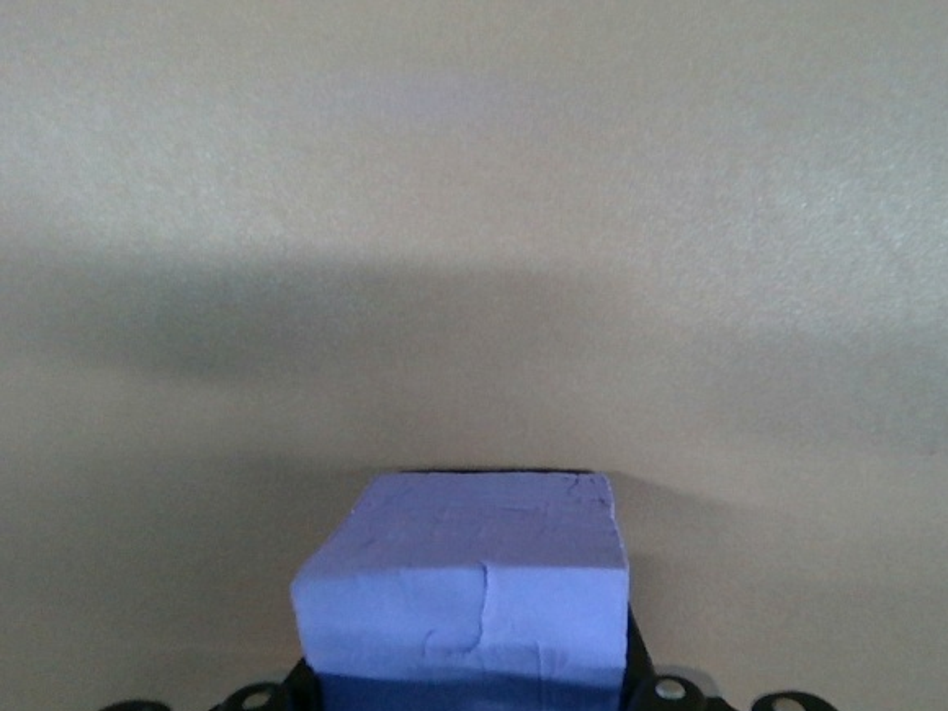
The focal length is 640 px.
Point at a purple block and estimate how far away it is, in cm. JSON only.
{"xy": [463, 608], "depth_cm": 10.7}
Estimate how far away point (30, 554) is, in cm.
19.2
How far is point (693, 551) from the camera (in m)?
0.174
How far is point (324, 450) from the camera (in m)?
0.178
